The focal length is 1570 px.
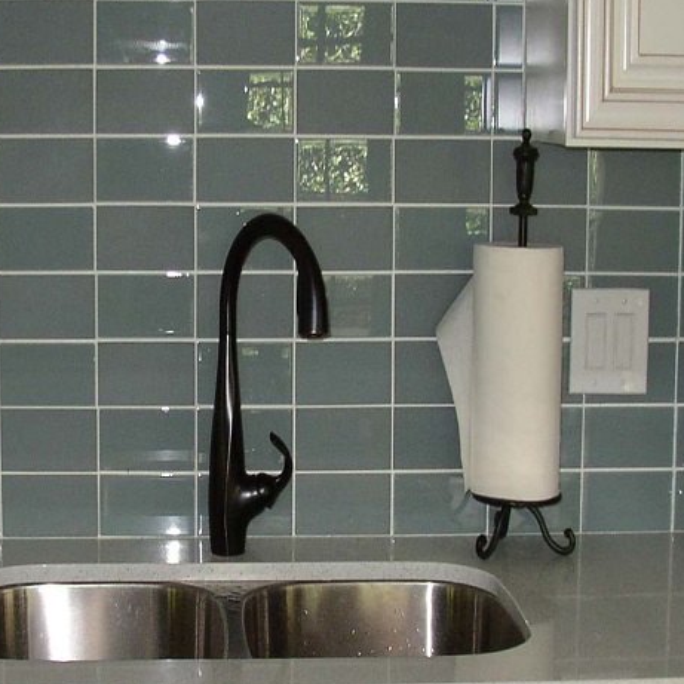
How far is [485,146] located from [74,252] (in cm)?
58

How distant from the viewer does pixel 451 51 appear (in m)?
2.16

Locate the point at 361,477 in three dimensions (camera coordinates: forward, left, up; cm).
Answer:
(220, -3, -19)

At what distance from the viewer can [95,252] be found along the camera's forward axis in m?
2.14

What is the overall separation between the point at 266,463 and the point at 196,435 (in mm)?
105

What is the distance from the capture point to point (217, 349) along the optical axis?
2151mm

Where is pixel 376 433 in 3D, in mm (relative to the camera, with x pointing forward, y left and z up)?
(2198, -47, -129)

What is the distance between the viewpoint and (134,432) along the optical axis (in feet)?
7.08

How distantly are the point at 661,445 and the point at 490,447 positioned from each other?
327 mm

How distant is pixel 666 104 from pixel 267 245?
1.85ft

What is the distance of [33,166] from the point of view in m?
2.12

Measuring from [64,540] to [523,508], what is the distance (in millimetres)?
633

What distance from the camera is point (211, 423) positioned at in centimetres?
214

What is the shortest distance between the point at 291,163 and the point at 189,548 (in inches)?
21.3

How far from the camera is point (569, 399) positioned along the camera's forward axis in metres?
2.23

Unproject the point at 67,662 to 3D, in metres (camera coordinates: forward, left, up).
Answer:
(1.65, 0.29, -0.34)

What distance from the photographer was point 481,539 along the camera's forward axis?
2108 mm

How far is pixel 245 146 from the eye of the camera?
214 cm
